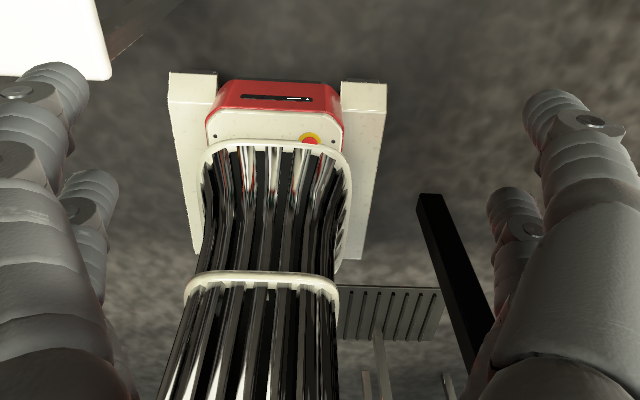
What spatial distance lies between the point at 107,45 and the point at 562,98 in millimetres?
566

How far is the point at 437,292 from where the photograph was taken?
145.1 cm

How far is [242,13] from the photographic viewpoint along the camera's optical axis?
89.1cm

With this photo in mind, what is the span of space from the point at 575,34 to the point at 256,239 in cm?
85.7

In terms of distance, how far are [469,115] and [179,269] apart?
3.405ft

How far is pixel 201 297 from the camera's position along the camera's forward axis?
2.083ft

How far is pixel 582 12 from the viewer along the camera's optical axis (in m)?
0.90

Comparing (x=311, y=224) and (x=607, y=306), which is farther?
(x=311, y=224)

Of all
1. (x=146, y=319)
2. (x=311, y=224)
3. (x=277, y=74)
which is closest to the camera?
(x=311, y=224)

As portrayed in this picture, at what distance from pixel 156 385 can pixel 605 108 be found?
200.3 cm

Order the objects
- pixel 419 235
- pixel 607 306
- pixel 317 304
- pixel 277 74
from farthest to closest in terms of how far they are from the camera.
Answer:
pixel 419 235 → pixel 277 74 → pixel 317 304 → pixel 607 306

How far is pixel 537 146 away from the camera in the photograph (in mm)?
115

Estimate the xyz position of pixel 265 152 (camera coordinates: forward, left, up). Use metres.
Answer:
(0.806, 0.109, 0.095)

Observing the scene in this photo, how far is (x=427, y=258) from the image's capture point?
1.36 metres

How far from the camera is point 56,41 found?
1.576 feet

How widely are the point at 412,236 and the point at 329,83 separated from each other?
0.58m

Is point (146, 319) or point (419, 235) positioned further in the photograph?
point (146, 319)

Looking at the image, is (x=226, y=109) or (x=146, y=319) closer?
(x=226, y=109)

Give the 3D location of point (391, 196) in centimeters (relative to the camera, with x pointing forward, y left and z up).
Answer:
(120.2, -21.3, 1.0)

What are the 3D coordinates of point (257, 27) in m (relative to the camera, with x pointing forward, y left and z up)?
(0.909, 0.141, 0.389)

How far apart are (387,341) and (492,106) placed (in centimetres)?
104.1

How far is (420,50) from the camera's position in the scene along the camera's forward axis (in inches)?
37.16

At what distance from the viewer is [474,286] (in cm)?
90.9
